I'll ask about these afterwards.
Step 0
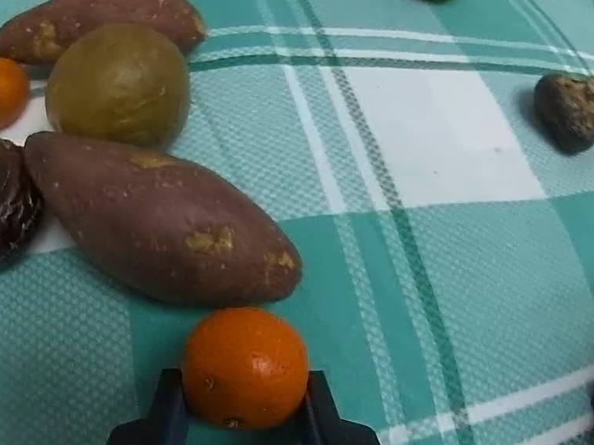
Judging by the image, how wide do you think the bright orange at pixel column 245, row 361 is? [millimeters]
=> The real width of the bright orange at pixel column 245, row 361 is roughly 30 mm.
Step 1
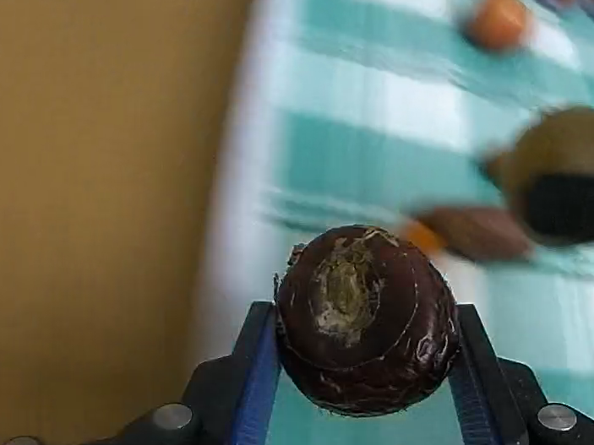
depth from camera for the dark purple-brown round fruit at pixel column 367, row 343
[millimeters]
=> The dark purple-brown round fruit at pixel column 367, row 343 lies at roughly 102 mm from the camera.
